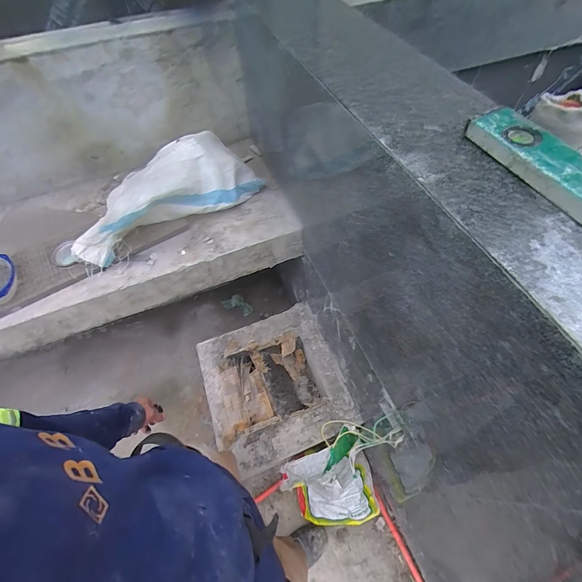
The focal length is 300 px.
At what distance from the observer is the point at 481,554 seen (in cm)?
101.4

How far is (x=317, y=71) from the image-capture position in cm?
50.7

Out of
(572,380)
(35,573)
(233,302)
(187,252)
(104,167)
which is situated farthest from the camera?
(233,302)

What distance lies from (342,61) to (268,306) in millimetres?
1170

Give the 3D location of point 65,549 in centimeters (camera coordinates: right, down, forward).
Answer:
(-13.8, 15.8, 18.5)

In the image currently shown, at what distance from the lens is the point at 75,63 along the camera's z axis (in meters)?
0.760

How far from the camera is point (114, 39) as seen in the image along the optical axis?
0.754 meters

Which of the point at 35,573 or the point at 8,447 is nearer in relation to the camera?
the point at 35,573

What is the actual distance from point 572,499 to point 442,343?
7.93 inches

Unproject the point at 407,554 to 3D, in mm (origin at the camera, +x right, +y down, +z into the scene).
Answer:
(396, 900, 1028)

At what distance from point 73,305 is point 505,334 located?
90.7 centimetres

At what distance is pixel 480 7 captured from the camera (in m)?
0.724

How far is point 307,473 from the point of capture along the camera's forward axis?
931 millimetres

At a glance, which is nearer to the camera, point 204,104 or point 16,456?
point 16,456

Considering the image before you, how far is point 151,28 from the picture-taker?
75.6 cm

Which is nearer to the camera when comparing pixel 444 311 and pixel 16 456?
pixel 16 456

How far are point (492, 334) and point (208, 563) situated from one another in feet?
1.253

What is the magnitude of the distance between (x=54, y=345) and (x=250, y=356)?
1063mm

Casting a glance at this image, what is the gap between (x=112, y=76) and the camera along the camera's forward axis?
0.773 metres

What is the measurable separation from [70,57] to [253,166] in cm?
52.7

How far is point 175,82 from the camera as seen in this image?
0.818m

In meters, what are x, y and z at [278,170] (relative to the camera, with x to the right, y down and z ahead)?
(-0.038, -0.376, 0.943)

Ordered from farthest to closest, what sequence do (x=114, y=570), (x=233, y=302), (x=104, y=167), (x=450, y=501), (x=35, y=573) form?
(x=233, y=302)
(x=450, y=501)
(x=104, y=167)
(x=114, y=570)
(x=35, y=573)
